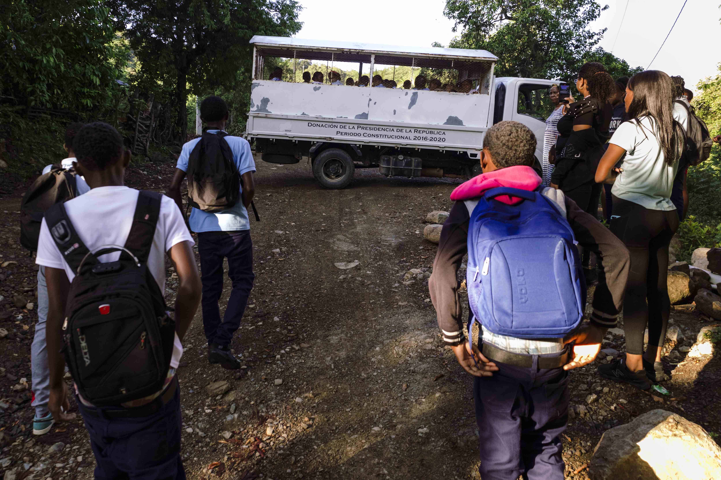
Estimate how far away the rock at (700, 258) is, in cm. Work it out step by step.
Endpoints: (702, 247), (699, 268)
Physical size ≈ 23.7 cm
Apparent size = sqrt((702 - 699)^2 + (268 - 247)^2) = 21 px
Focal length ≈ 490 px
Depth = focal length * physical size / apparent size = 490 * 23.7 / 21 = 553.0 cm
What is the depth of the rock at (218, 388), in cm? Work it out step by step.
Endpoints: (206, 391), (230, 384)
Physical size ≈ 16.4 cm
Apparent size = sqrt((230 - 206)^2 + (391 - 384)^2) = 25 px
Depth = focal length * physical size / apparent size = 490 * 16.4 / 25 = 321.4 cm
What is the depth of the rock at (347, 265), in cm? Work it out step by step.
Endpoints: (334, 265), (359, 262)
Physical size ≈ 28.2 cm
Apparent size = sqrt((359 - 334)^2 + (265 - 262)^2) = 25 px
Depth = focal length * physical size / apparent size = 490 * 28.2 / 25 = 552.7 cm
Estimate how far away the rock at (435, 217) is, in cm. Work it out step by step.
Endpoints: (425, 216), (447, 217)
Physical size ≈ 30.0 cm
Apparent size = sqrt((447 - 425)^2 + (217 - 216)^2) = 22 px
Depth = focal length * physical size / apparent size = 490 * 30.0 / 22 = 668.2 cm
